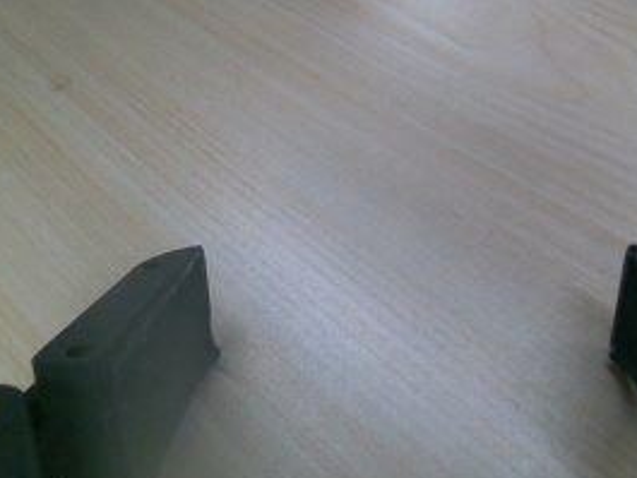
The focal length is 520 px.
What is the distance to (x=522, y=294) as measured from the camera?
105 millimetres

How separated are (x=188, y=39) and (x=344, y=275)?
0.282 feet

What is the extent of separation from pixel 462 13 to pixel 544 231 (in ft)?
0.24

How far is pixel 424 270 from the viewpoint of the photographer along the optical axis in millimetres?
110

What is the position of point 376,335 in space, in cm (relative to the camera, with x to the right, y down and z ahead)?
(1.2, 1.9, 10.4)

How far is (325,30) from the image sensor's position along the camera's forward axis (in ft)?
0.49

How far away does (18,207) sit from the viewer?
127mm

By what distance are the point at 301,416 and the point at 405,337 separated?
2.5 cm

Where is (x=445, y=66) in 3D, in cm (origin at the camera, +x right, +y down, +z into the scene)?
(3.4, -4.6, 13.8)

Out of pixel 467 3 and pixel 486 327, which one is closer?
pixel 486 327

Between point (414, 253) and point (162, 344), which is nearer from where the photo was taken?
point (162, 344)

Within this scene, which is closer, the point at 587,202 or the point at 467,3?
the point at 587,202

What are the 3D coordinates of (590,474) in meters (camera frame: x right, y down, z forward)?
(0.048, 0.042, 0.088)

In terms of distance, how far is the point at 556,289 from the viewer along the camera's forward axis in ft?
0.34

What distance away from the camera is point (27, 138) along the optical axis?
5.41 inches

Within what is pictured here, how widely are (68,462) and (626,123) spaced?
0.440 ft

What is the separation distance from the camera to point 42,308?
0.11 metres

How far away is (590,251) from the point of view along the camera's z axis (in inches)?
4.27

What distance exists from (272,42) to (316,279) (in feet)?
0.24

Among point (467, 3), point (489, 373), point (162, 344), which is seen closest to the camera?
point (162, 344)

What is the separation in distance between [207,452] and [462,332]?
0.175ft

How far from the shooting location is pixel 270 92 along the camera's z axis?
138 millimetres

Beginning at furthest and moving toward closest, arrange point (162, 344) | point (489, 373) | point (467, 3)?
1. point (467, 3)
2. point (489, 373)
3. point (162, 344)
